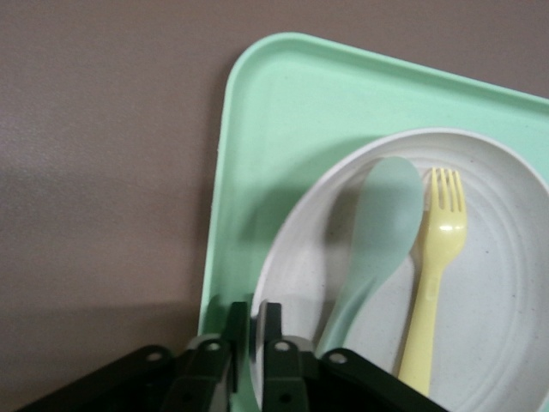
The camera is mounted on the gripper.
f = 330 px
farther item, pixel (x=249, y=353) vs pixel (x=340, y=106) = Pixel (x=340, y=106).
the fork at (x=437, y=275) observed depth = 18.8 centimeters.
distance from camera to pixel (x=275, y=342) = 12.2 centimeters.
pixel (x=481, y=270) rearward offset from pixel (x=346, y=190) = 2.8 centimeters.
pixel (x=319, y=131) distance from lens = 17.1 centimeters.
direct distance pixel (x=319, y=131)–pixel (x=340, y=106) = 1.8 centimeters.
